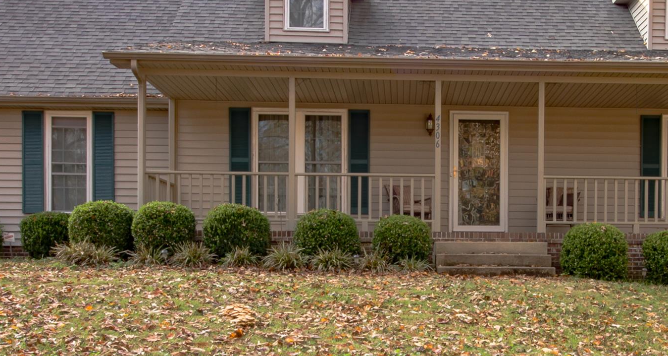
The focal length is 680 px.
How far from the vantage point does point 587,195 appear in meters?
11.3

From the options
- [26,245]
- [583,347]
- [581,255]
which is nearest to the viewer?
[583,347]

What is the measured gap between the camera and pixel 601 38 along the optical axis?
1239cm

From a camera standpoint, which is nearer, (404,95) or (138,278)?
(138,278)

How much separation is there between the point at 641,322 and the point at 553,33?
740 centimetres

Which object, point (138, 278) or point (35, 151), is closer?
point (138, 278)

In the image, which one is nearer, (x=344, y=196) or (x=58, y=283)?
(x=58, y=283)

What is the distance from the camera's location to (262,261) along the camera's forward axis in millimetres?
10181

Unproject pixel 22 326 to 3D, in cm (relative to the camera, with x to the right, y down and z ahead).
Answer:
(-254, 125, 614)

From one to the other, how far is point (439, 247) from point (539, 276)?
5.08 feet

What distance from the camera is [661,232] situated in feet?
31.0

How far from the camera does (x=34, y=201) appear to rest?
1295 cm

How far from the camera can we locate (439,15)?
1319 centimetres

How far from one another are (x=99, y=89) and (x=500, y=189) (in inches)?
288

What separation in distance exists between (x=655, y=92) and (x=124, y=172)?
9.41 m

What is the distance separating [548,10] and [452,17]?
1979mm

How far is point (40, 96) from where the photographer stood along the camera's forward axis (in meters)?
12.6

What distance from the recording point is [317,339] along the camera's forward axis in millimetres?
5866

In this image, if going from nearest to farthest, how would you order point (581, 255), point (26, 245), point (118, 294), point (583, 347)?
point (583, 347) < point (118, 294) < point (581, 255) < point (26, 245)

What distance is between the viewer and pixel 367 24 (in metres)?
13.0

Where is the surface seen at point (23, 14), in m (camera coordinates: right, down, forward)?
(-6.03, -3.23, 14.94)

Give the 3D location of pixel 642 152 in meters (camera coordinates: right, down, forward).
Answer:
(5.65, -0.48, 11.75)

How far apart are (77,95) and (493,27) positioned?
7509 mm
